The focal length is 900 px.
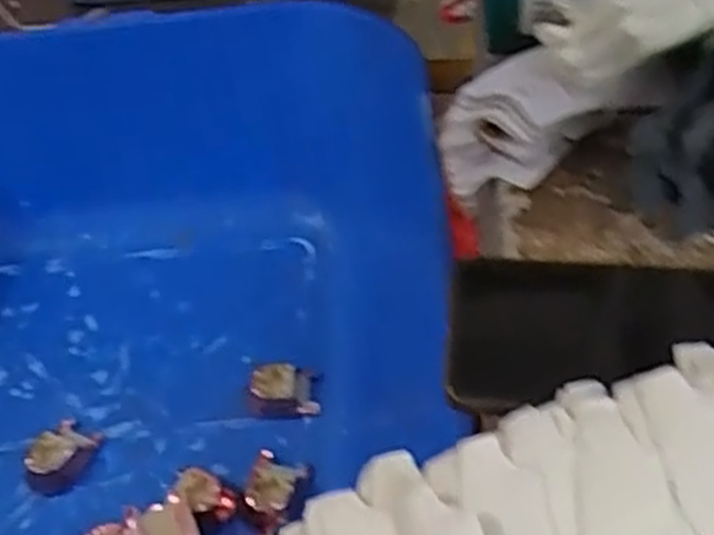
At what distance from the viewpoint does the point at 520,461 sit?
308 mm

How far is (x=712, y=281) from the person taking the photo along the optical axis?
383 millimetres

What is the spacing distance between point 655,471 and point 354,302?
1.639 ft

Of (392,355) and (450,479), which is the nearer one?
(450,479)

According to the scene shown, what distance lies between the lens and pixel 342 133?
2.514ft

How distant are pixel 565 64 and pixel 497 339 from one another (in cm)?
13.9

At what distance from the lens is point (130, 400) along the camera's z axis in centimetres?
69.2

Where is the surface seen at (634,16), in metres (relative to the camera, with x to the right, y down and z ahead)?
(0.128, -0.116, 0.405)

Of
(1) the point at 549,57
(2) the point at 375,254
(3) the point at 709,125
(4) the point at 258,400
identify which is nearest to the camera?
(3) the point at 709,125

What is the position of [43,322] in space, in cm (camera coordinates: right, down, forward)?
(-25.6, 4.4, 75.2)

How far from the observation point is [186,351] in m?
0.710

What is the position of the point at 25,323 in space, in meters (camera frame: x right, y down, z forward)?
(-0.268, 0.045, 0.746)

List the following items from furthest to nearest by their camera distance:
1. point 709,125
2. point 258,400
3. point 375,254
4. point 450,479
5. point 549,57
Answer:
point 375,254 > point 258,400 > point 549,57 > point 709,125 > point 450,479

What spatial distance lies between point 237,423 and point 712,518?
0.429 meters

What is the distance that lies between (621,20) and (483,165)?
10.1 centimetres

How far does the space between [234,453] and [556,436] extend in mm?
375

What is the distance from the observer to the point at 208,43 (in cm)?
75.0

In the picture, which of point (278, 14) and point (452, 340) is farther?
point (278, 14)

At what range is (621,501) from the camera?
0.293 meters

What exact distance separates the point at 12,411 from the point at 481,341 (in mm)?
441

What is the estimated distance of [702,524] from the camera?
0.281 m

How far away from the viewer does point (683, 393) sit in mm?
310

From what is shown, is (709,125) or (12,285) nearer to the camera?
(709,125)
